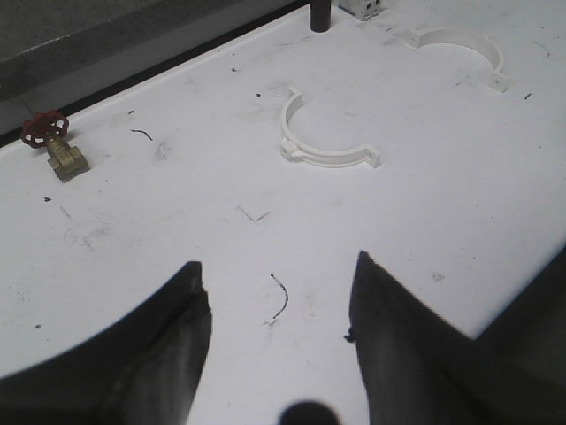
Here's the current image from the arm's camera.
depth at pixel 480,382:
0.066 metres
greater camera distance (pixel 225,305, pixel 307,137):
pixel 307,137
depth reading for pixel 386,167:
0.470 metres
pixel 178,23 z-depth:
0.558 metres
pixel 225,136 camera depth:
0.509 metres
d(pixel 480,382, pixel 178,23):
0.573 metres
range to pixel 114,15:
0.501 metres
